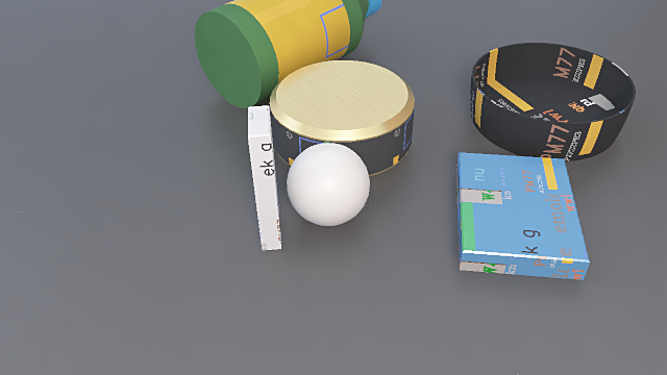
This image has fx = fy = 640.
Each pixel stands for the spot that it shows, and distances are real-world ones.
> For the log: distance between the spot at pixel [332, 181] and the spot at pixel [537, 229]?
10.3 cm
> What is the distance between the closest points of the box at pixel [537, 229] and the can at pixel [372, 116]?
3.0 cm
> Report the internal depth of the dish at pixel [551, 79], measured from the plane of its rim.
2.2 cm
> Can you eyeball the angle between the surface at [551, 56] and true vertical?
3°
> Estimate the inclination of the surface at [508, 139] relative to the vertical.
8°
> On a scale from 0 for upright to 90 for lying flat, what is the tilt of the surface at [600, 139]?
6°
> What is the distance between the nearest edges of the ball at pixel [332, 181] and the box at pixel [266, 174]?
0.5 cm
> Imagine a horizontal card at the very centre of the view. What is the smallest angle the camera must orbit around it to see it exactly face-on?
50°
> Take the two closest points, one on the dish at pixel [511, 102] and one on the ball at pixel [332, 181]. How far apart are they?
9.4 cm
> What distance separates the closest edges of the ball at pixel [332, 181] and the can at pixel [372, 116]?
0.4 cm
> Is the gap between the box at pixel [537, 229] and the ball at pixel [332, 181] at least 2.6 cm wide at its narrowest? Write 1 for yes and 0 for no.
1
